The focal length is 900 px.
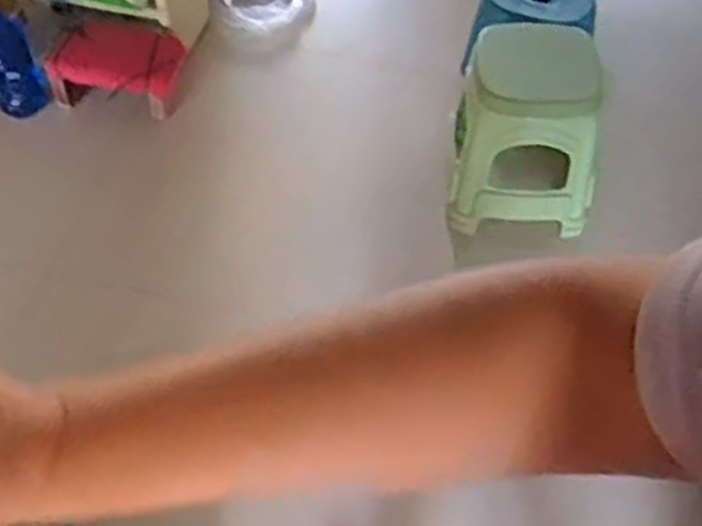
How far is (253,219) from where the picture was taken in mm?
2258

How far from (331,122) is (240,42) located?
30.4 cm

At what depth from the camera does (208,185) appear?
2197 mm

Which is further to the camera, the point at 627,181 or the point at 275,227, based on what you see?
the point at 275,227

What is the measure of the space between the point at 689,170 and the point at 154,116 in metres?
1.201

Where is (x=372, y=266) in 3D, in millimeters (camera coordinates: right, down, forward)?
(57, 10, 2371)

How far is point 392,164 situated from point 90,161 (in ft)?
2.514

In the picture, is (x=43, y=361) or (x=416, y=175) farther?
(x=416, y=175)

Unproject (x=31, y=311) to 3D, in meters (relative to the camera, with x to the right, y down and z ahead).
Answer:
(-0.736, 0.111, 2.083)

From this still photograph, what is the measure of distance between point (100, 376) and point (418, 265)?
2.865ft

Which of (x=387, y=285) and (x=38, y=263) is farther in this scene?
(x=387, y=285)

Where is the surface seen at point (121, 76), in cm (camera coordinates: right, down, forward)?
(-50.3, -40.7, 198.6)

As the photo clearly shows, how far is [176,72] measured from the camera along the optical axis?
6.721ft

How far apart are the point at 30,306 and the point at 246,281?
521mm

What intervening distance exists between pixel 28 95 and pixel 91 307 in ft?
1.665

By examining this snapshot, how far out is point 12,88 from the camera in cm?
197.5

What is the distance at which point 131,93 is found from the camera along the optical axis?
1988 mm

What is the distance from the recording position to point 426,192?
7.930 ft

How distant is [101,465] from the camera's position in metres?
0.355

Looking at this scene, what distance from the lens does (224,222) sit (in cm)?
223.9

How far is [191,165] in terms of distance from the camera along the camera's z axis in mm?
2167
